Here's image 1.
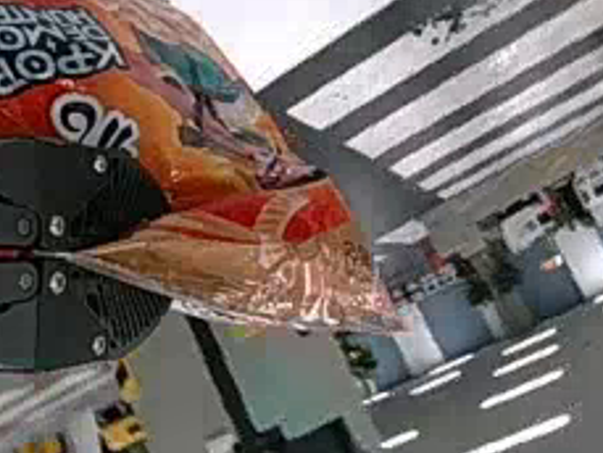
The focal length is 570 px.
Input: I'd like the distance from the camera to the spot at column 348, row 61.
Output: 229 cm
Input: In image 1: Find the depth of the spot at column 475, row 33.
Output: 251 cm
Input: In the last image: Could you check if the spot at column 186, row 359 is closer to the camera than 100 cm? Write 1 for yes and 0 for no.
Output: 0
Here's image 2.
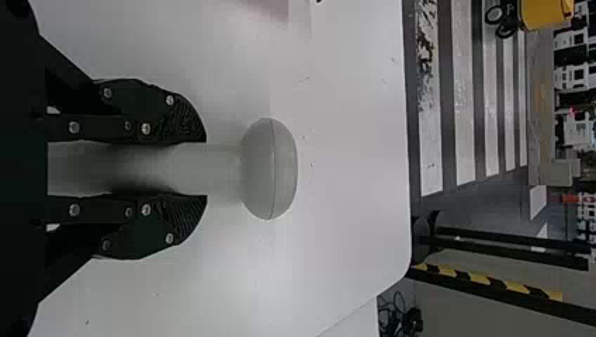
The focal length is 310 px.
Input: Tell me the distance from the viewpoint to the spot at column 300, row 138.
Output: 30 cm
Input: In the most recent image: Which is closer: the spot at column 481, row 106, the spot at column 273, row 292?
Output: the spot at column 273, row 292
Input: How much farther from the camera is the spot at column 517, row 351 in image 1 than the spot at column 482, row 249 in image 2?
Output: 941 cm
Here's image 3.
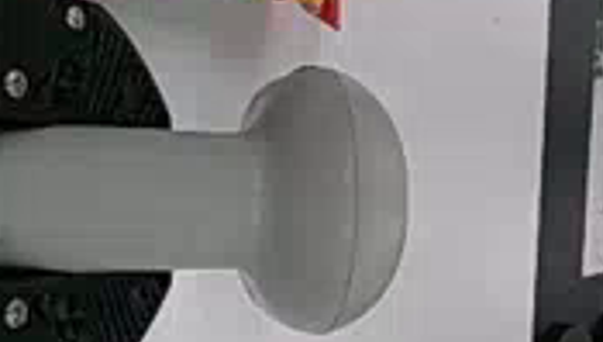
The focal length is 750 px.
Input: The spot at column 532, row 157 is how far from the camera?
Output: 47 cm
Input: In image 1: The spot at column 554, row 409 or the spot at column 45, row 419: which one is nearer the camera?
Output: the spot at column 554, row 409
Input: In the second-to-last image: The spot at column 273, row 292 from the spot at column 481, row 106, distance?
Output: 362 cm
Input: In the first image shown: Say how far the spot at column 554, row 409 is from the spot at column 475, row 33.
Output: 506 cm
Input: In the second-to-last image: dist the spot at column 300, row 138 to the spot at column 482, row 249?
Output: 192 cm
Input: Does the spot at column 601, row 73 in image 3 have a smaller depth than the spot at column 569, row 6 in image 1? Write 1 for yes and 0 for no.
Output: 1
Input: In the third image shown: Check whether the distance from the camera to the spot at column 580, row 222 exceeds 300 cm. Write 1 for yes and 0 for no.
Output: 0
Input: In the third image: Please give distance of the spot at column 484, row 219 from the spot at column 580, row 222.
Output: 191 cm
